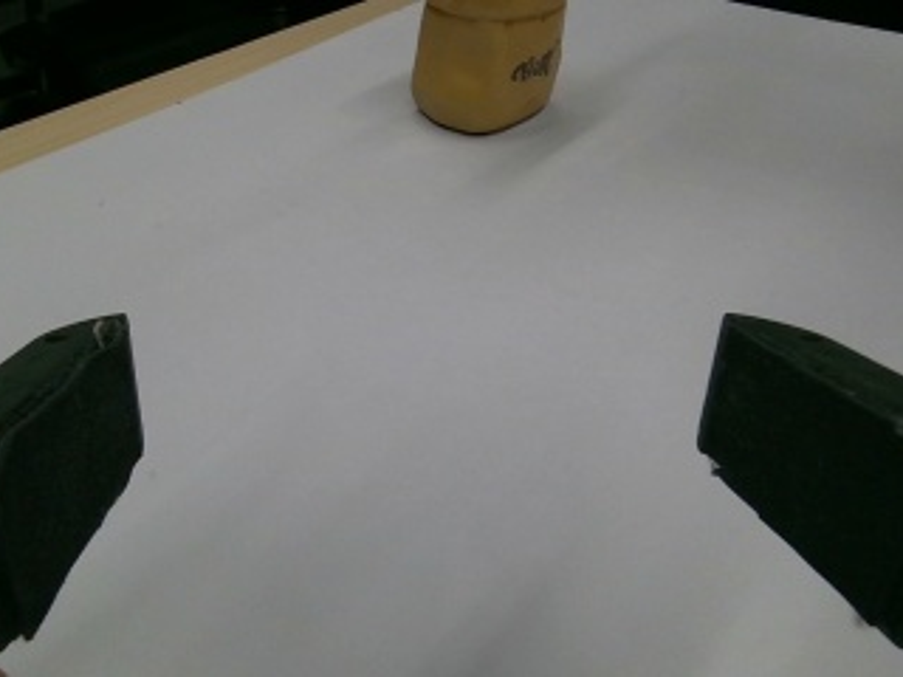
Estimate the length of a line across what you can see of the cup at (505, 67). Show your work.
Actual size ≈ 7.8 cm
Opposite edges: (413, 67), (557, 67)
Apparent size = 557 - 413 = 144 px
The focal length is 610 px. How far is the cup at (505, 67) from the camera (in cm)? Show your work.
Depth = focal length · actual size / apparent size = 610 · 7.8 / 144 = 33.0 cm
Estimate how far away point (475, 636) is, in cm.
15.6
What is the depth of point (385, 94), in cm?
38.2
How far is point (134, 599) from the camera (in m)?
0.165
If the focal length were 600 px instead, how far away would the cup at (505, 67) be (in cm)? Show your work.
Depth = focal length · actual size / apparent size = 600 · 7.8 / 144 = 32.5 cm
